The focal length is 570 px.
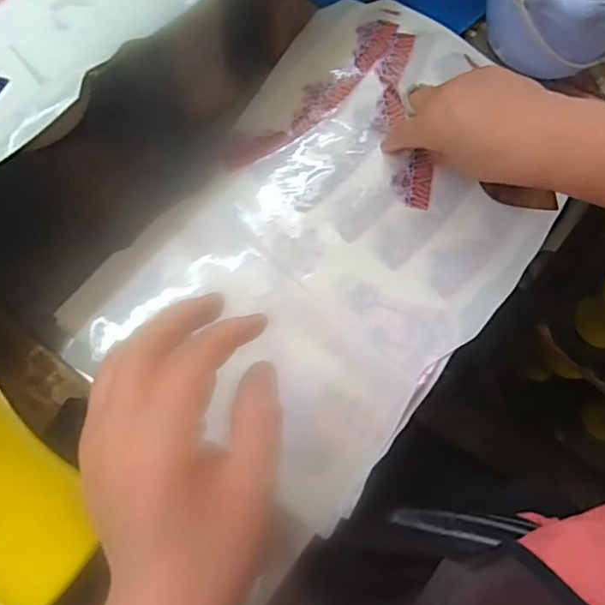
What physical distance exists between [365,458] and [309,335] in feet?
0.32

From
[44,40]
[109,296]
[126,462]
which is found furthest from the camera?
[109,296]

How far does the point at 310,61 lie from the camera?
19.97 inches

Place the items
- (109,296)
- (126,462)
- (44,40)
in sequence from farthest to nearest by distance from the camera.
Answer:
(109,296)
(44,40)
(126,462)

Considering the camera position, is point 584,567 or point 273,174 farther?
point 273,174

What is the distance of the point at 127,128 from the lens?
48.1 centimetres

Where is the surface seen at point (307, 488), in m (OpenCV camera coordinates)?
(0.005, 0.125, 0.397)

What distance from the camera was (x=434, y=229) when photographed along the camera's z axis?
458 mm

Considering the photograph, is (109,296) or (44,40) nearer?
(44,40)

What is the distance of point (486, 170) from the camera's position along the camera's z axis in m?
0.38

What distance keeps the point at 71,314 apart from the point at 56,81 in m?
0.17

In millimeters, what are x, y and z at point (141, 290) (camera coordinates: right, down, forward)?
(-120, -10, 448)

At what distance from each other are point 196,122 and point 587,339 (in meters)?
0.57

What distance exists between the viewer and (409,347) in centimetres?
42.6

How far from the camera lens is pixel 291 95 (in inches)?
19.73

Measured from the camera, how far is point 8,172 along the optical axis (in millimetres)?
466

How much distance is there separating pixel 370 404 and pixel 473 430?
2.373ft

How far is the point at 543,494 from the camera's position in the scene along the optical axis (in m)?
0.98

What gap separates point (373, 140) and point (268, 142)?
0.09 meters

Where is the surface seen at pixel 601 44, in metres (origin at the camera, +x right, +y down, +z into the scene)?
(0.237, -0.205, 0.413)

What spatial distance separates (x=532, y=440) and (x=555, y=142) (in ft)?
2.47

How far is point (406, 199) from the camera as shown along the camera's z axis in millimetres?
466
